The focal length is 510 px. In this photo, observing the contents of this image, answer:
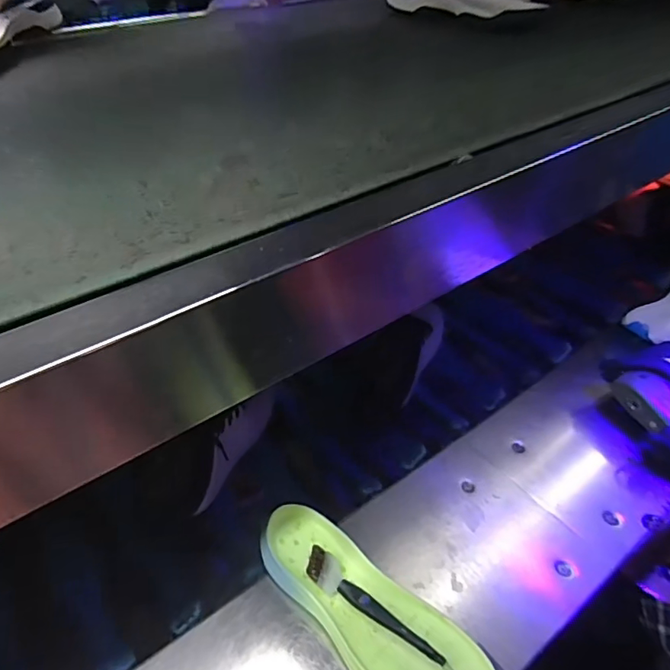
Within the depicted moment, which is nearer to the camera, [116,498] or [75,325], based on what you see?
[75,325]

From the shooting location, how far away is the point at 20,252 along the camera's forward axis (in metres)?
0.321

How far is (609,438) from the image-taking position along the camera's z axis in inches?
30.27

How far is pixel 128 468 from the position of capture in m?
0.659

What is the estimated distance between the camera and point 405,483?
26.82 inches

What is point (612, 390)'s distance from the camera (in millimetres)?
784

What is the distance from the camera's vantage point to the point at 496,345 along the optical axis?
1062mm

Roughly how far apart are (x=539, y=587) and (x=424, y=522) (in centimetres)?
14.4

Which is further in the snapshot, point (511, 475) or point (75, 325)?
point (511, 475)

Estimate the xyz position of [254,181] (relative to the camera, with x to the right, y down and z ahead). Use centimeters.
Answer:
(-6.7, -12.5, 41.6)

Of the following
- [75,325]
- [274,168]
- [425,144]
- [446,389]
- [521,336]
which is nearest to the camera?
[75,325]

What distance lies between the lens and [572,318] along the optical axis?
1.014m

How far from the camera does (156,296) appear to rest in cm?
28.7

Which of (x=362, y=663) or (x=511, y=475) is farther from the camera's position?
(x=511, y=475)

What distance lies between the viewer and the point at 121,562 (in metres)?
0.632

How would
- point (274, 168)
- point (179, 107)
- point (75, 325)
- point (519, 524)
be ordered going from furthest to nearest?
point (519, 524)
point (179, 107)
point (274, 168)
point (75, 325)

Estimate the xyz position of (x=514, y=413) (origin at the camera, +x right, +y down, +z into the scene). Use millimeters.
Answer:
(275, 122, 805)

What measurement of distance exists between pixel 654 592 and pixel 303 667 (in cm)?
52.2

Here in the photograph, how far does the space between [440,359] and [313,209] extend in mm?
603

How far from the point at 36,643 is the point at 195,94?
0.688 m

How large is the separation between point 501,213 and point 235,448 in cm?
61.7

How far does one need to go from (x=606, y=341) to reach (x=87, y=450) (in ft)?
2.919

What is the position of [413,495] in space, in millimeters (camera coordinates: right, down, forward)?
(101, 209, 666)
